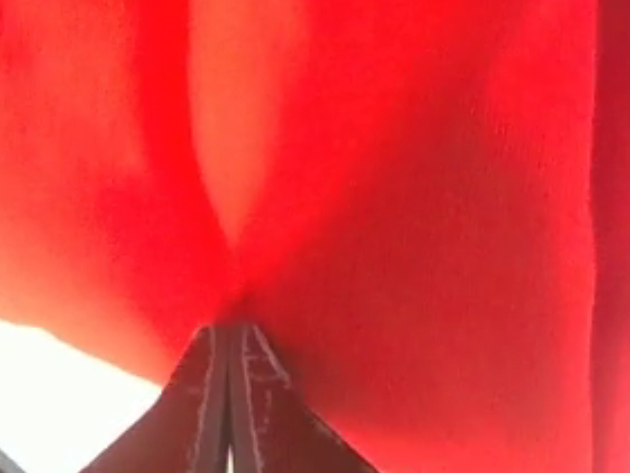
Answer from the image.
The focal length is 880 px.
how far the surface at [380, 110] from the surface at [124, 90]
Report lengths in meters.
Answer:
0.047m
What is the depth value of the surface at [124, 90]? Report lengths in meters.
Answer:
0.149m
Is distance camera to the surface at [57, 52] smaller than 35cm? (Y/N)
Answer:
Y
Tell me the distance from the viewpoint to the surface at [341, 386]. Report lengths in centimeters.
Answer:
15.1cm
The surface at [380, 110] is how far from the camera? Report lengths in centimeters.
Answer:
13.1cm
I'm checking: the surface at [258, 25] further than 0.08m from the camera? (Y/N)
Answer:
Y
